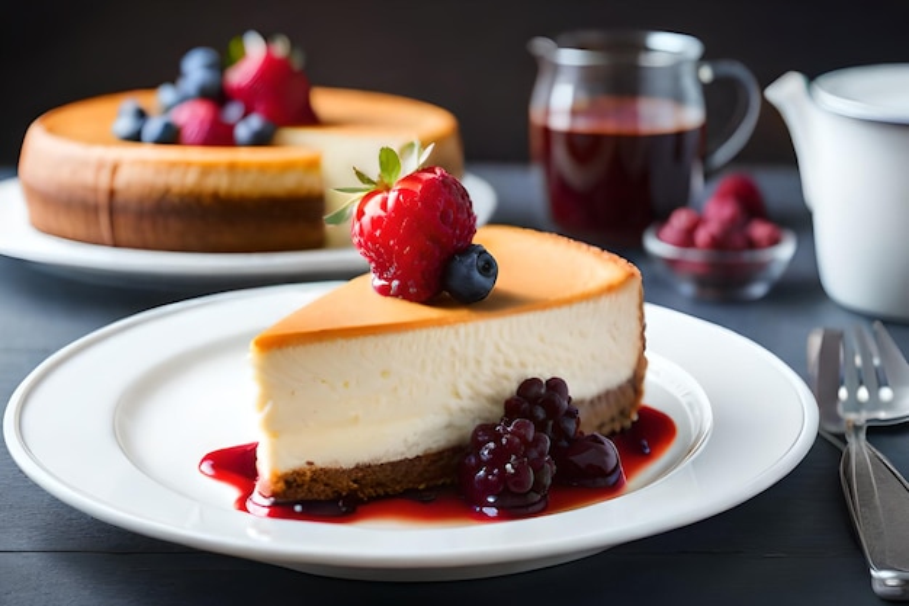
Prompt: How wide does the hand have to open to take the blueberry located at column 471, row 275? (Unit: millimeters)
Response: roughly 17 millimeters

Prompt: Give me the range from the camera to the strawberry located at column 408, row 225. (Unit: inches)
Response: Close to 23.1 inches.

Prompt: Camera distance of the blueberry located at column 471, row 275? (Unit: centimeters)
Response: I'd say 58.6 centimeters.

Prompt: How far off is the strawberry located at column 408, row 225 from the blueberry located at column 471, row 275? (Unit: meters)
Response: Roughly 0.023 meters.

